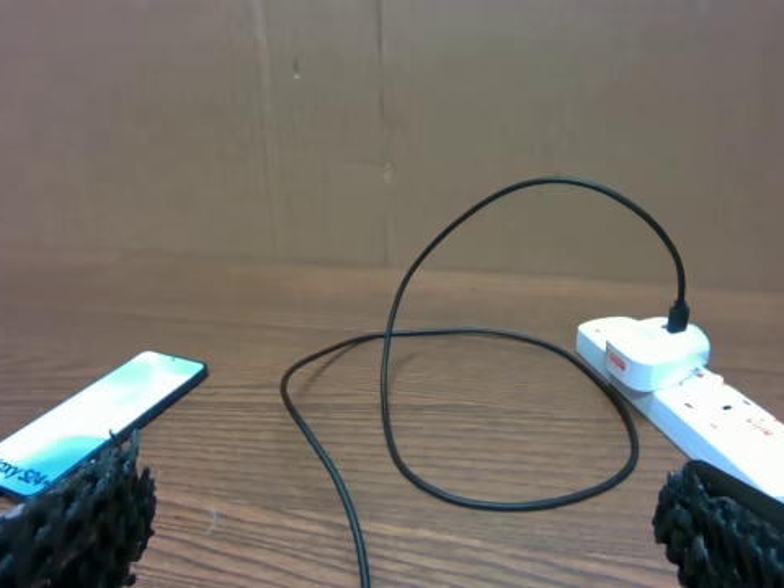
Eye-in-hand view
the phone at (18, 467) ahead of fingertips along the approach axis - 193 mm.
the phone left-right offset from the fingertips - Left: 264 mm.
the rigid charger plug forward distance from tips along the gripper's axis - 242 mm.
